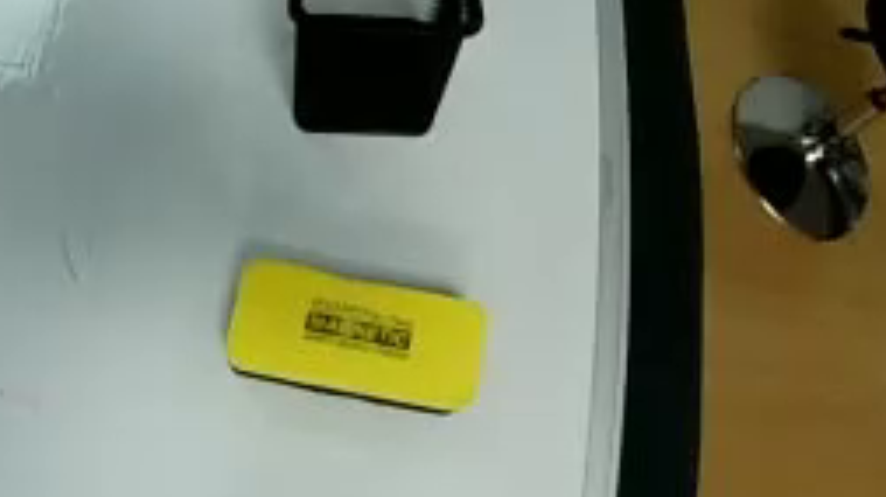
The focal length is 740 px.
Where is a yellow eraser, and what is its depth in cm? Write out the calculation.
Position in the image: (320, 330)
Endpoints: (233, 311), (480, 361)
Span in pixels = sqrt((480 - 233)^2 + (361 - 311)^2) = 252 px
Actual span ≈ 10.9 cm
Depth = focal length * actual span / span in pixels = 740 * 10.9 / 252 = 32.0 cm
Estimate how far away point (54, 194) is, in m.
0.351
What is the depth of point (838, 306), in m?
1.258
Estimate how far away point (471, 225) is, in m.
0.366
